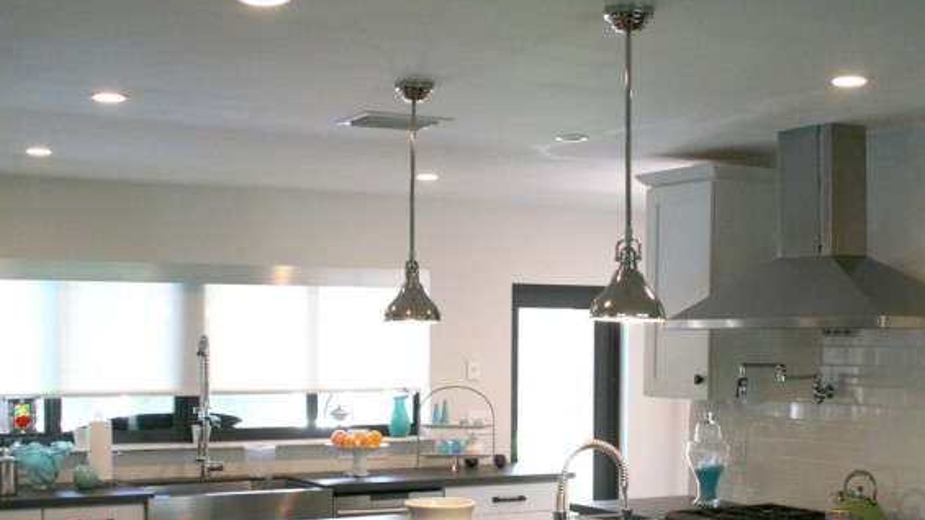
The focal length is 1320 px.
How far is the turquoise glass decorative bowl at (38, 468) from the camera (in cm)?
607.8
